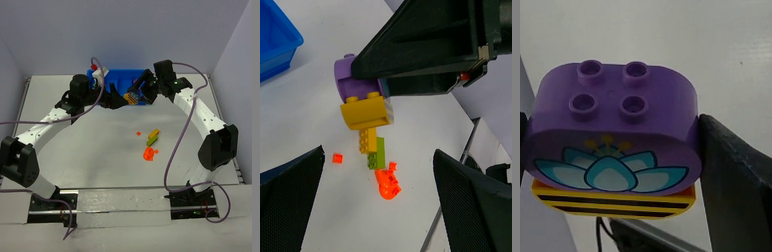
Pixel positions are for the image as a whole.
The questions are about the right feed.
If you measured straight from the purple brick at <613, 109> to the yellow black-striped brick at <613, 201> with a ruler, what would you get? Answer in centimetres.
4.3
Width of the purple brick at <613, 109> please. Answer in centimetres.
5.6
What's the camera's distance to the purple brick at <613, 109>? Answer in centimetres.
12.7
